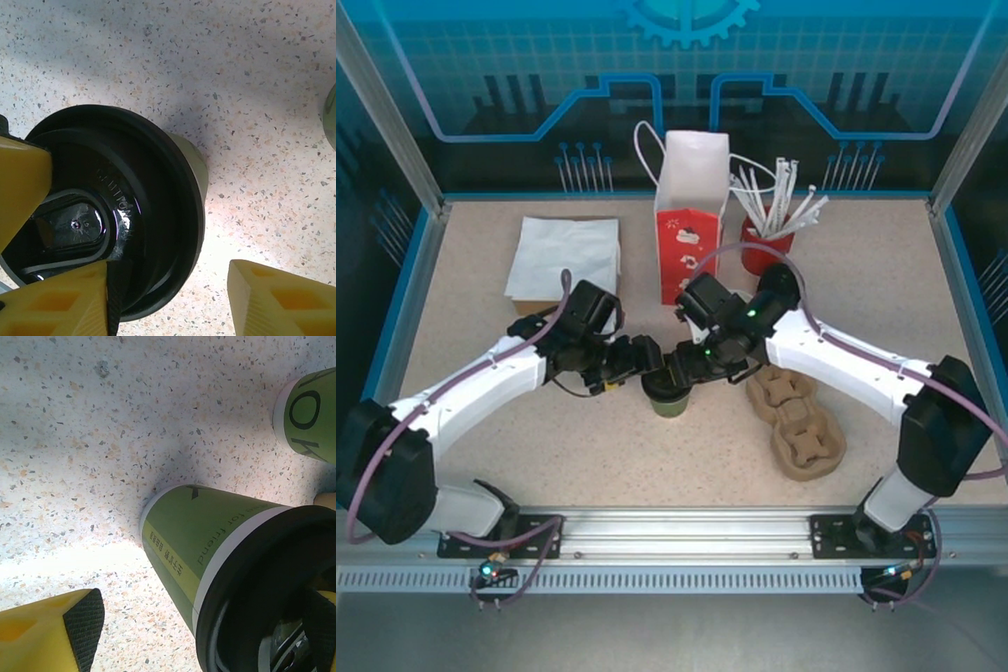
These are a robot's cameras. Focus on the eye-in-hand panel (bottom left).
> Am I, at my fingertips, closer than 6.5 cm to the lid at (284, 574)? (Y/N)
Y
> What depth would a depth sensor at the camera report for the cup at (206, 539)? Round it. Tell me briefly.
Depth: 11 cm.
